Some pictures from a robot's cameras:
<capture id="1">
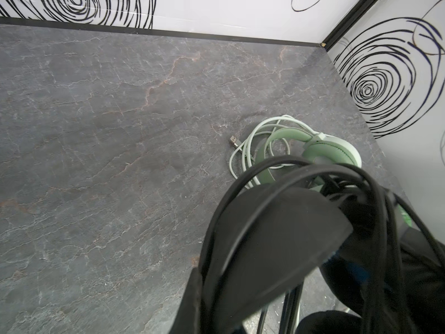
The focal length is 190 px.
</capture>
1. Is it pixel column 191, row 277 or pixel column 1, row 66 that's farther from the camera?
Pixel column 1, row 66, by depth.
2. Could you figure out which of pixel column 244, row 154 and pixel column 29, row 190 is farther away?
pixel column 244, row 154
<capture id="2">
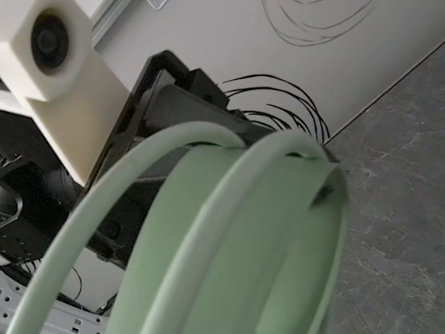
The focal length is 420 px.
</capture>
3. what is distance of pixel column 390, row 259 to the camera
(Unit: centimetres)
The depth is 53.5 cm.
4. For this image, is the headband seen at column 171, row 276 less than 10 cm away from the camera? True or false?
true
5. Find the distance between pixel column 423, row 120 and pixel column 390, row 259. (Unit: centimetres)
It's about 20.1 cm.
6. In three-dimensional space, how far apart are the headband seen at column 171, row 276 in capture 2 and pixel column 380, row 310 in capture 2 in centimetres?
Just about 47.8 cm.
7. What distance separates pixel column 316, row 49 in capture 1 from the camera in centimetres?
65.4 cm.
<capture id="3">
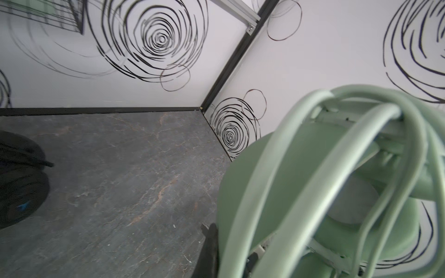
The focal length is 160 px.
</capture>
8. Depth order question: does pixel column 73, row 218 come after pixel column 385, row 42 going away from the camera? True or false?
false
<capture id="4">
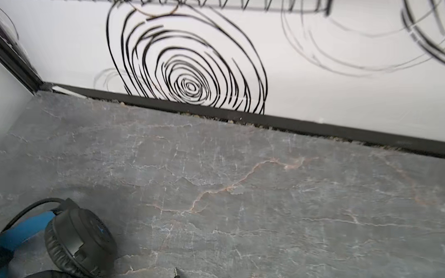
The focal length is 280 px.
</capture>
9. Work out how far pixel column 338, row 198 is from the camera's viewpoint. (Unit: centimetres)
39.3 cm.
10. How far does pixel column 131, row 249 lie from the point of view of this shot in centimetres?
I'd estimate 40.8 cm.
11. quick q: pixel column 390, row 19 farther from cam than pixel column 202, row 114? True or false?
false
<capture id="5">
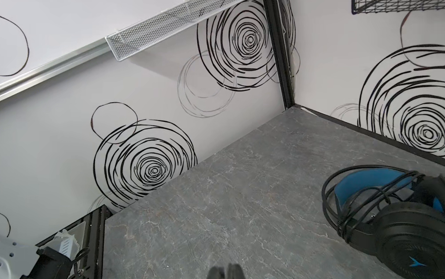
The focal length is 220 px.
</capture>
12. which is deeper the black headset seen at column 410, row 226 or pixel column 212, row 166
Farther: pixel column 212, row 166
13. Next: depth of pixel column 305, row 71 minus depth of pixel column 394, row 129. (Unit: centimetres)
It's 20.8 cm deeper.
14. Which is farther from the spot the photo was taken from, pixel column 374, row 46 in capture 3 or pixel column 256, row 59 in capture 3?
Pixel column 256, row 59 in capture 3 is further away.
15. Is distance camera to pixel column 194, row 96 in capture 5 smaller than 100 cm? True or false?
true
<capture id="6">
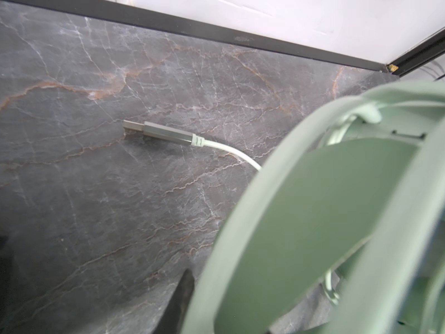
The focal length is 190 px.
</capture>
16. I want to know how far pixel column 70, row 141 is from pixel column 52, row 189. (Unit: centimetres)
Looks like 2.8 cm.
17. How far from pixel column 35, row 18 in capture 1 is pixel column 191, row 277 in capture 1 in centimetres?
Straight line: 52.0 cm.
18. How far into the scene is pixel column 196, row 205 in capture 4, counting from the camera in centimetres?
About 42.7 cm.
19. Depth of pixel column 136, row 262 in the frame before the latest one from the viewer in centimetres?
I'd say 49.4 cm.
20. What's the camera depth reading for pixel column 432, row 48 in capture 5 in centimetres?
42.0 cm from the camera.
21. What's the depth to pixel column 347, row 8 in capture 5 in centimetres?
Its depth is about 53.2 cm.
